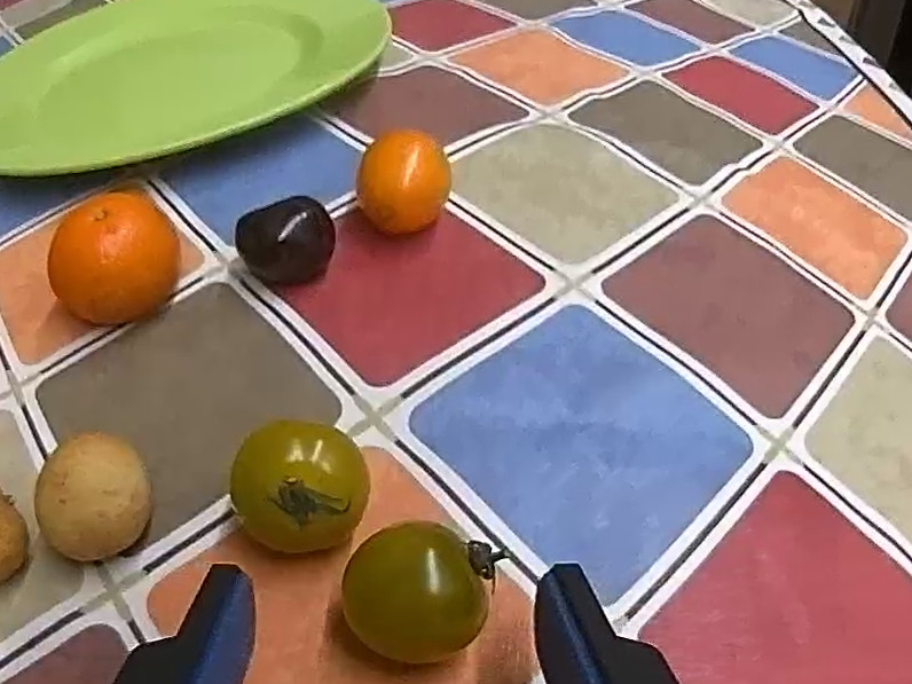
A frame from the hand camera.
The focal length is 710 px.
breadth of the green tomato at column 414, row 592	2.9 cm.
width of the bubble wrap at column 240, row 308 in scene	No bubble wrap in view.
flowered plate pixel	Not in frame.
